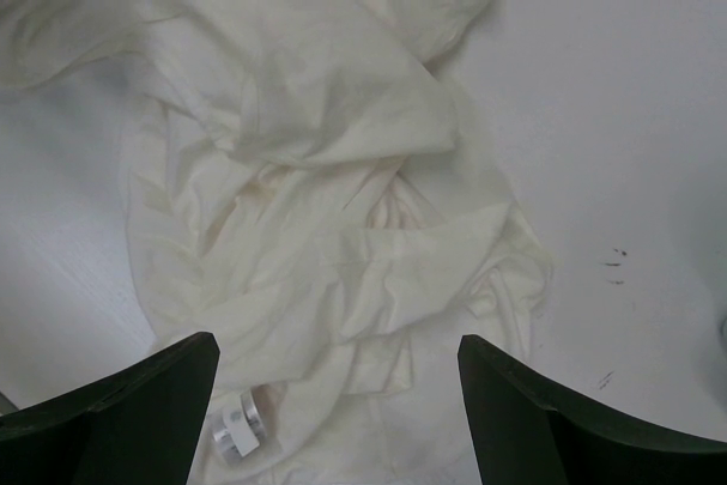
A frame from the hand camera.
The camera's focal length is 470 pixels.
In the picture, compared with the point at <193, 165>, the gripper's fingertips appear lower.
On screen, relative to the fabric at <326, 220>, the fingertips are lower.
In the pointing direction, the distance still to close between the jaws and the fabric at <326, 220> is 16cm.
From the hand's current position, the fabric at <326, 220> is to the left.
